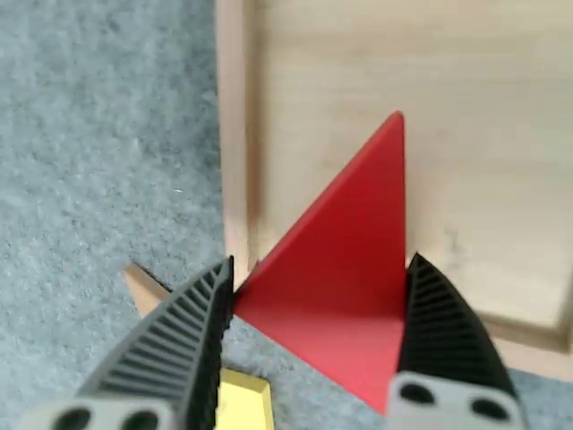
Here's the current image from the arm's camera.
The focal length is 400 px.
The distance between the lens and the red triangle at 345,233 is 111 mm.
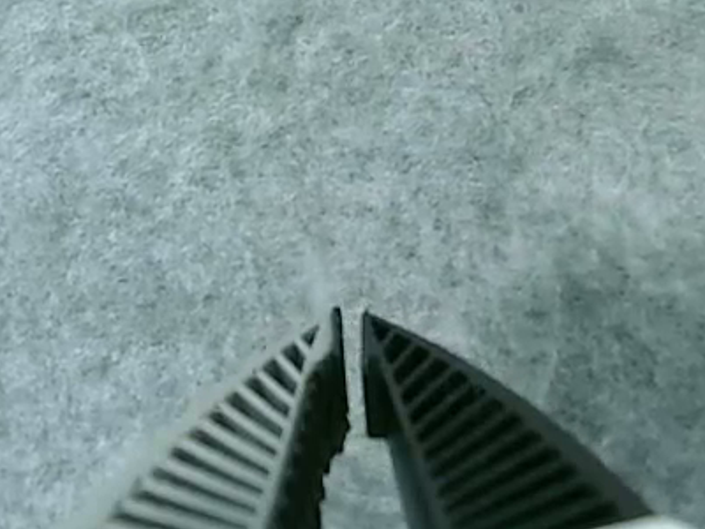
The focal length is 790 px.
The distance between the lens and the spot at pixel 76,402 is 223 mm.
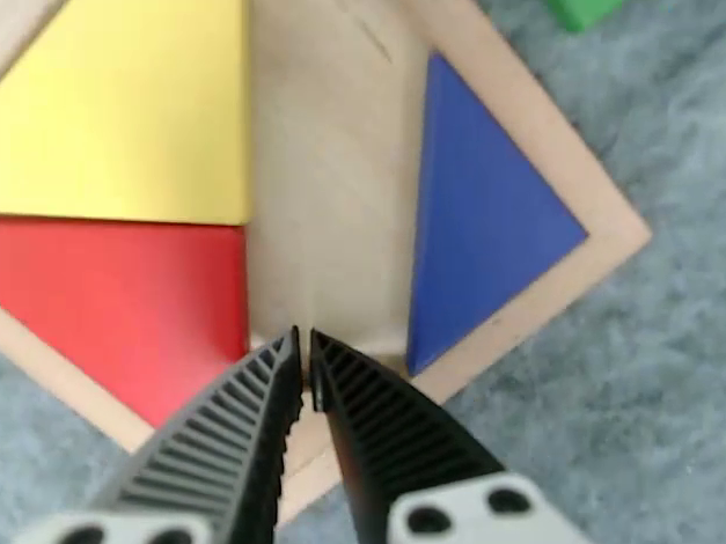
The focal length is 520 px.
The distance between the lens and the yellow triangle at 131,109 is 102 mm.
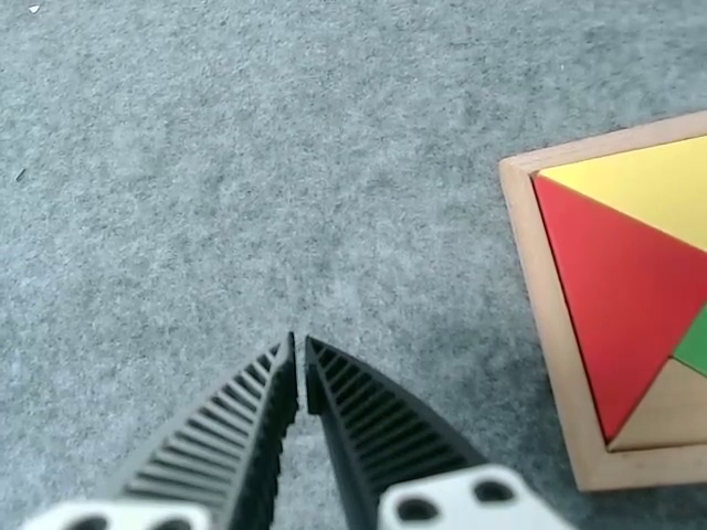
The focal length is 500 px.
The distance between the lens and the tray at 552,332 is 161 mm.
